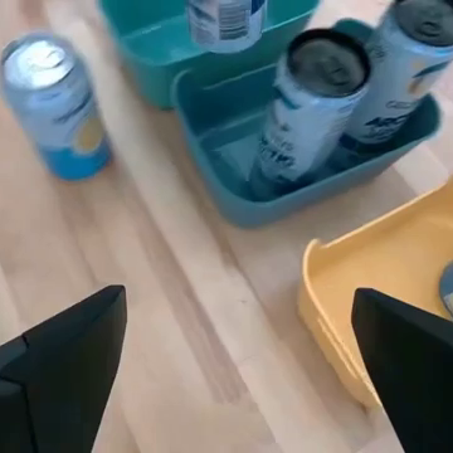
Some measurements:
**Question:** If a robot asked for the item further right, in the camera's view, chose wrongly, which did it take, the silver soda can at (322, 68) or the silver-and-blue soda can at (45, 86)?
**Answer:** the silver-and-blue soda can

**Question:** Would swinging the camera right bring the silver soda can at (322, 68) closer to the middle of the image?
**Answer:** yes

